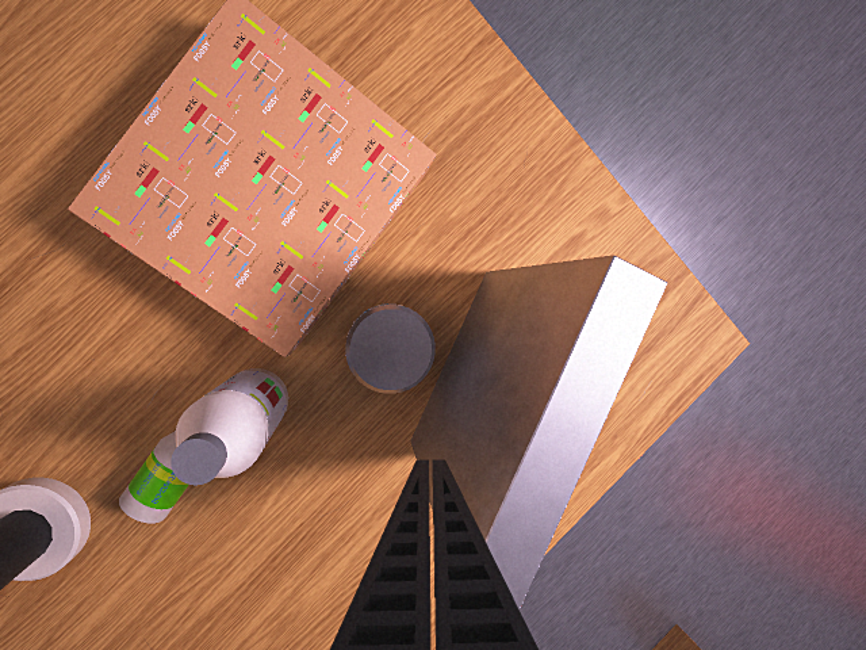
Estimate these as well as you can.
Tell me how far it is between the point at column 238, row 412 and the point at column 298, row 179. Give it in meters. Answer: 0.189 metres.
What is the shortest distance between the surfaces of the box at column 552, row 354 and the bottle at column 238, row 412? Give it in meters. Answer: 0.128 metres.
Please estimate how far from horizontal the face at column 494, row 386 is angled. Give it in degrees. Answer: 90°.
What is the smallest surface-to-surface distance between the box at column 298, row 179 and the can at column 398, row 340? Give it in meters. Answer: 0.030 metres.
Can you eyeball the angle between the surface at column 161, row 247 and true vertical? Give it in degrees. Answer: 90°.
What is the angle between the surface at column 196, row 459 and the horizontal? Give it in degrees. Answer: 0°.
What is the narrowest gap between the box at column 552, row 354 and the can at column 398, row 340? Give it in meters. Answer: 0.018 metres.
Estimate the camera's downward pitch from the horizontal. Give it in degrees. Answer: 80°.
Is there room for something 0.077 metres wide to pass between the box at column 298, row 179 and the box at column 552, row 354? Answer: Yes.
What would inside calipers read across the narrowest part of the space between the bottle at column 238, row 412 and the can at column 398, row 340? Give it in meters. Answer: 0.067 metres.
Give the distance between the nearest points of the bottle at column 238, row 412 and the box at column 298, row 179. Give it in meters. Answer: 0.033 metres.
